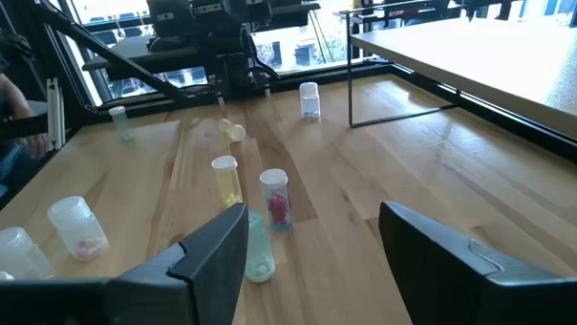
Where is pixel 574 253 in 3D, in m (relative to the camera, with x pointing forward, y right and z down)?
(0.268, 0.250, 0.080)

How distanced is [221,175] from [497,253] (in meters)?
0.295

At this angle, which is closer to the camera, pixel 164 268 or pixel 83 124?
pixel 164 268

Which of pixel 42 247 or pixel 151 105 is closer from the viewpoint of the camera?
pixel 42 247

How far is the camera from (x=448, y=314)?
7.0 centimetres

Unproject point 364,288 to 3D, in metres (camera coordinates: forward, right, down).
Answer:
(0.260, 0.064, 0.106)

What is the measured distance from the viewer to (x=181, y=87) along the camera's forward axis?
2.505ft

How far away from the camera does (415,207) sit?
339mm

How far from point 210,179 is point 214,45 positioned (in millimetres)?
349

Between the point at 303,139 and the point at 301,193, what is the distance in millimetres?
150

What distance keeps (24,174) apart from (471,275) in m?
0.649

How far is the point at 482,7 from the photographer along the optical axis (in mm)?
2558

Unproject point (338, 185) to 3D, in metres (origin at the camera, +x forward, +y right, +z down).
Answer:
(0.388, 0.063, 0.029)

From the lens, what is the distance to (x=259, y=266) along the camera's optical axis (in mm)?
267

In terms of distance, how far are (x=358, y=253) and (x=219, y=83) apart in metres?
0.541

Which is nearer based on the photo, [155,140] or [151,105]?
[155,140]

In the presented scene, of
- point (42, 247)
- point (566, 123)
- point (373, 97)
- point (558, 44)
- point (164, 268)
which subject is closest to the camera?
point (164, 268)

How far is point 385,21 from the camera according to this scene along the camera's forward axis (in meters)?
2.500

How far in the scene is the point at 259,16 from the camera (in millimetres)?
531

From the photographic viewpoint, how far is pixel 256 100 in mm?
702

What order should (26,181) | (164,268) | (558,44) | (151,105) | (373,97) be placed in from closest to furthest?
(164,268) → (558,44) → (26,181) → (373,97) → (151,105)

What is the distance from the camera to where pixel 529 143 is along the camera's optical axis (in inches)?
16.75

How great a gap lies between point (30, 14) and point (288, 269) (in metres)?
0.665
